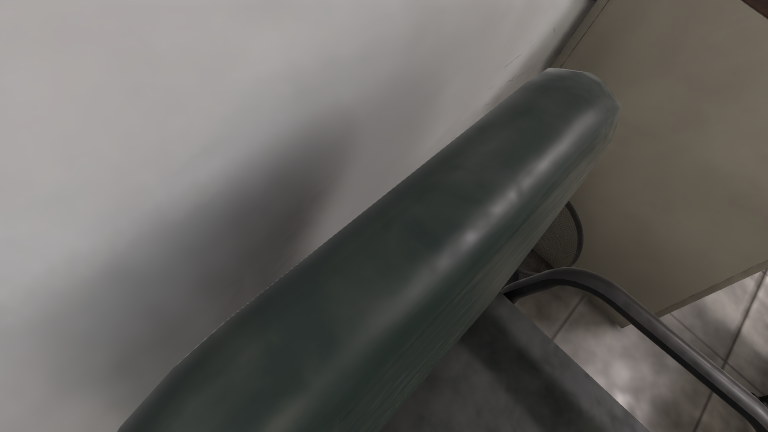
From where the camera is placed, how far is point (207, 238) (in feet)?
1.432

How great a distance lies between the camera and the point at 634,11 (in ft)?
2.907

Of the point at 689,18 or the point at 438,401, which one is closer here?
the point at 438,401

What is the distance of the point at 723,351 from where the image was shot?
1390 millimetres

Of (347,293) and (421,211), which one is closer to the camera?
(347,293)

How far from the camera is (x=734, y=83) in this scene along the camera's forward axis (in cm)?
84.4

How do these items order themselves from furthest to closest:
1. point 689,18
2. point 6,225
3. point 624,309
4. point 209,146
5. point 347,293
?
point 689,18, point 624,309, point 209,146, point 6,225, point 347,293

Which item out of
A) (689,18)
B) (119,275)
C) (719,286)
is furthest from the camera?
(719,286)

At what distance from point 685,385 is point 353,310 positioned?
140.4cm

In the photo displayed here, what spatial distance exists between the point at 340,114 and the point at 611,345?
1.148m

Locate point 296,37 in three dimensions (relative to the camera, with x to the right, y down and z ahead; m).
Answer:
(-0.057, -0.115, 0.323)

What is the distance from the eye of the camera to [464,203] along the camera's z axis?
270 millimetres

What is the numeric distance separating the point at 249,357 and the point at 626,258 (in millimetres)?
1184

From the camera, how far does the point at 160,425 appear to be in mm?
199

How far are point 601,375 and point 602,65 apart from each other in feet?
2.498

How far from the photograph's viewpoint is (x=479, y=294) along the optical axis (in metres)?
0.375

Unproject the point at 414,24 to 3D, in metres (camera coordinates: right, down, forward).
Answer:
(0.027, -0.169, 0.441)

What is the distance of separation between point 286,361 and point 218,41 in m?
0.175

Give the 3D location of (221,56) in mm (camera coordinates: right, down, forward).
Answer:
(-92, -90, 282)

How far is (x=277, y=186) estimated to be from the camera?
1.540 ft

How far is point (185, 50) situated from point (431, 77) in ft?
1.187

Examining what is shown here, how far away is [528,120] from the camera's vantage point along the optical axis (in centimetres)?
31.7

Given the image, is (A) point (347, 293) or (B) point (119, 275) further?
(B) point (119, 275)
